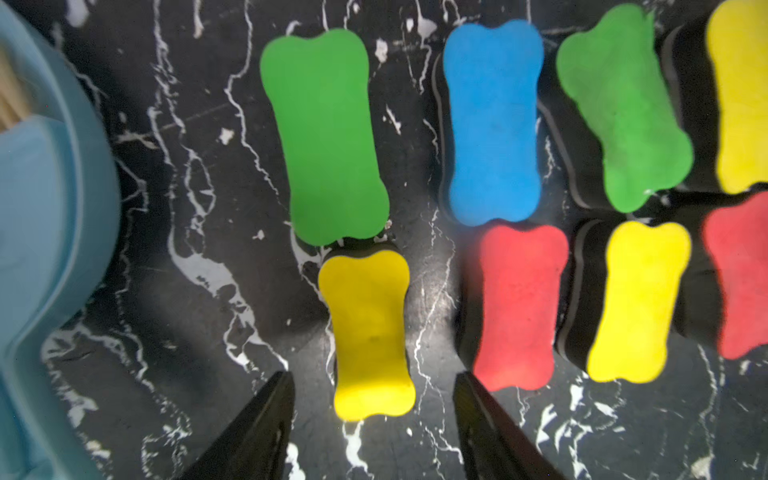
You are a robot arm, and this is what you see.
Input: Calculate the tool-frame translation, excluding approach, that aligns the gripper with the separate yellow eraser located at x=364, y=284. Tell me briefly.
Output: Move 5 mm to the left and 21 mm up.
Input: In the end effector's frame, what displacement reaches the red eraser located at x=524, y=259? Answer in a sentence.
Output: Move the gripper 62 mm to the right, 28 mm up and 34 mm forward.
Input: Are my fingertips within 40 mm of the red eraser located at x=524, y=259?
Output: nope
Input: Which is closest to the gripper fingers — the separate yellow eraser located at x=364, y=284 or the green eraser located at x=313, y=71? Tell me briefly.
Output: The closer one is the separate yellow eraser.
